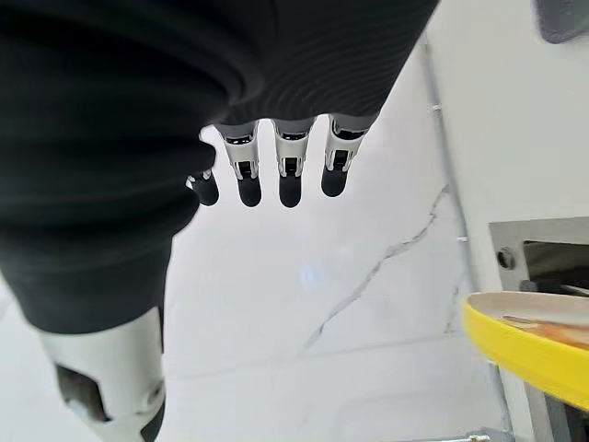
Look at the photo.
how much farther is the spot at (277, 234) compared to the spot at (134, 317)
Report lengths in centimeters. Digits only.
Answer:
53.0
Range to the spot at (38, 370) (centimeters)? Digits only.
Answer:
59.7
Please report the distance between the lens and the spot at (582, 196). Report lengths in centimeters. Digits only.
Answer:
24.8
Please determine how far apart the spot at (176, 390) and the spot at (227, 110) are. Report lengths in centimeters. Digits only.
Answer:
75.4
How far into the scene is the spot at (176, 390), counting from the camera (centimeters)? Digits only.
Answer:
68.0
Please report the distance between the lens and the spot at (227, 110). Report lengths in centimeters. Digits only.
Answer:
7.7
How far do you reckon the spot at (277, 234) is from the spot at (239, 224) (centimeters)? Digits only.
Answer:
8.5
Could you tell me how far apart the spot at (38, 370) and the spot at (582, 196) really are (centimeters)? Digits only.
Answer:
88.8
